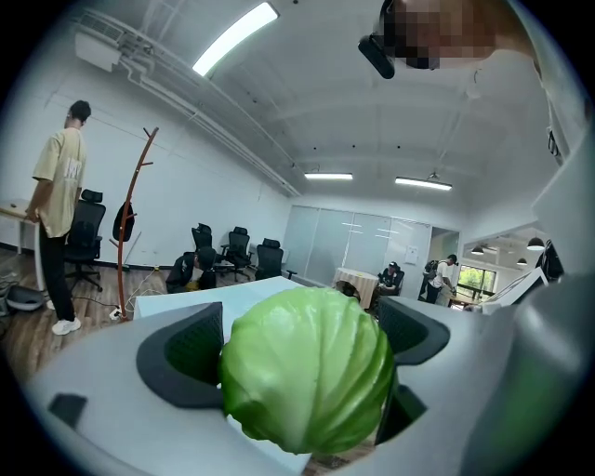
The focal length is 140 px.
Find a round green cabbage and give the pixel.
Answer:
[307, 367]

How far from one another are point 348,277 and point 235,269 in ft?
7.677

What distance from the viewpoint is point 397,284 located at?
2795mm

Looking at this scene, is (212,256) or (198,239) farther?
(198,239)

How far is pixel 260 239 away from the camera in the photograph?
3949 mm

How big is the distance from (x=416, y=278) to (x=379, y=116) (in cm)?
377.9

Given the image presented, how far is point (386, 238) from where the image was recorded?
3.388m

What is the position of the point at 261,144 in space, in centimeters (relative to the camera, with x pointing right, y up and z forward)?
(-89.9, 229.3, 311.4)

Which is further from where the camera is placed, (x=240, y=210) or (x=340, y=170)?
(x=340, y=170)

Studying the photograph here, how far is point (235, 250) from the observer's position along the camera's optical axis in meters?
2.875

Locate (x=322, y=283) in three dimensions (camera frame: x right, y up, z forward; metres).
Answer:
(0.723, -1.401, 3.928)

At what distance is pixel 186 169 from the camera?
197.8 cm

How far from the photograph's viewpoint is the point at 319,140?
3053mm

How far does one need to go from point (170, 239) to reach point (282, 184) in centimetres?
311.8

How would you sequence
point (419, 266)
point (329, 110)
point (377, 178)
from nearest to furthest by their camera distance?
1. point (329, 110)
2. point (419, 266)
3. point (377, 178)

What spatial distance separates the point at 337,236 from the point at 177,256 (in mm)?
3881

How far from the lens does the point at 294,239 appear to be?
4595 mm

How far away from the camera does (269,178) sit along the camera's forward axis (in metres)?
3.869
